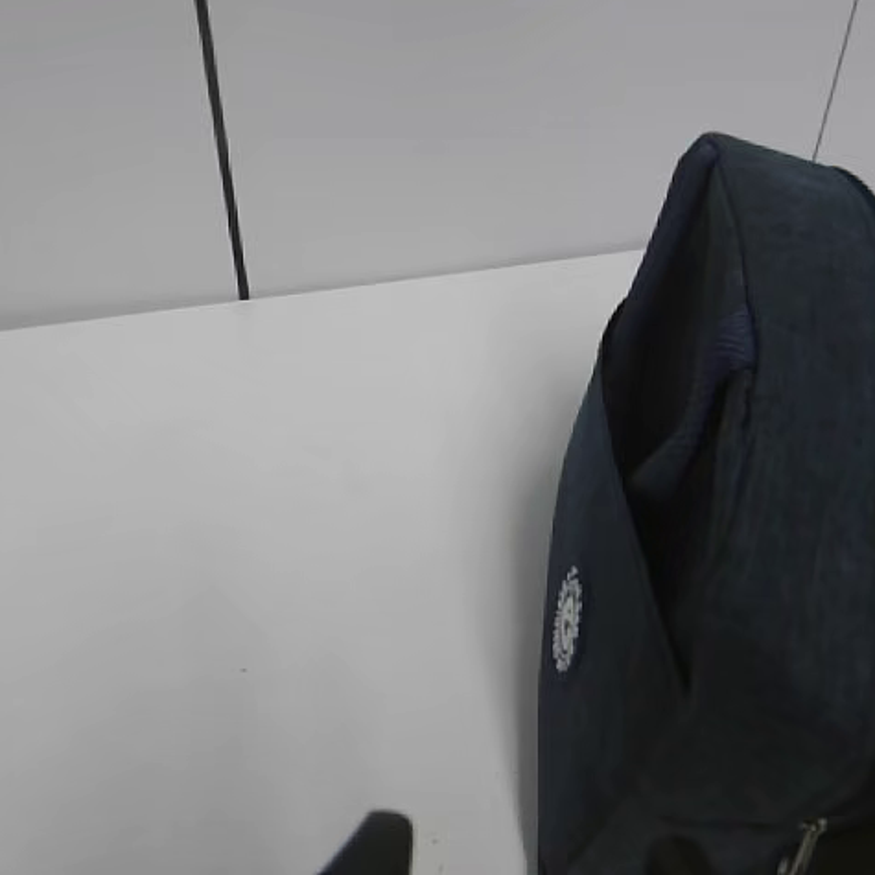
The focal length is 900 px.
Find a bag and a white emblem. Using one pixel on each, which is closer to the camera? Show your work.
Bag: pixel (743, 700), depth ≈ 20.7 cm
White emblem: pixel (568, 616), depth ≈ 30.3 cm
Depths: 20.7 < 30.3
Closer to the camera: bag
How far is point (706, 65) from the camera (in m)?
0.542
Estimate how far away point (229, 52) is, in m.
0.448
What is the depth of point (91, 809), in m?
0.308
